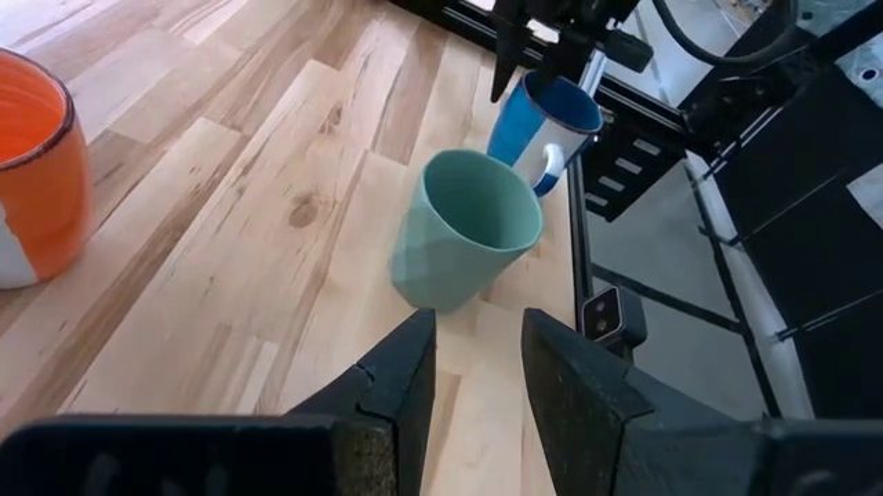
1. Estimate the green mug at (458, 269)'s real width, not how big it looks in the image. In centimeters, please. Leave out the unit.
7.5
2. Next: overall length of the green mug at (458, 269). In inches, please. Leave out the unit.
4.9
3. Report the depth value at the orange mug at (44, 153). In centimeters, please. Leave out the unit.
19.1
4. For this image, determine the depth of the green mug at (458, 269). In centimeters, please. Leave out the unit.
28.7
